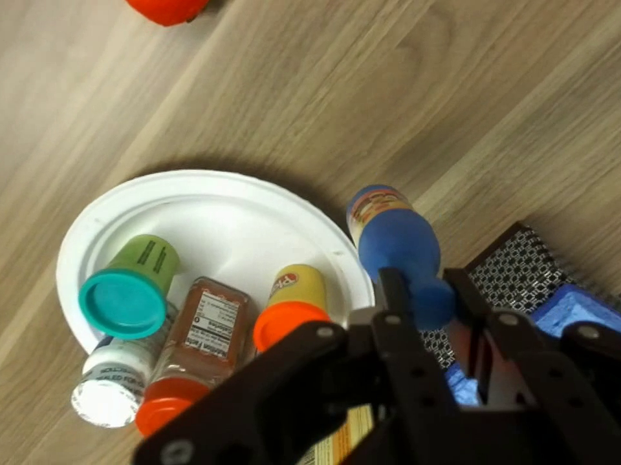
Question: am i right that the white plate at (231, 216) is further from camera than the blue bottle at (400, 237)
Answer in JSON.
Answer: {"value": true}

Question: Say the depth of the spot at pixel (188, 383). (Unit: cm) Answer in JSON.
Answer: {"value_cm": 26.7}

Question: Quick check: how far is the spot at pixel (188, 383) from the blue bottle at (400, 237) (cm)? Answer in JSON.
Answer: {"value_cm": 15.6}

Question: Estimate how far from the lens the spot at pixel (227, 446) is. (Unit: cm) Answer in JSON.
Answer: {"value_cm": 8.5}

Question: Say whether the spot at pixel (112, 30) sits closer to the lens than the spot at pixel (570, 327) does. Answer in JSON.
Answer: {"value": false}

Question: Let me know the depth of the spot at pixel (616, 218). (Unit: cm) Answer in JSON.
Answer: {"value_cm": 30.8}

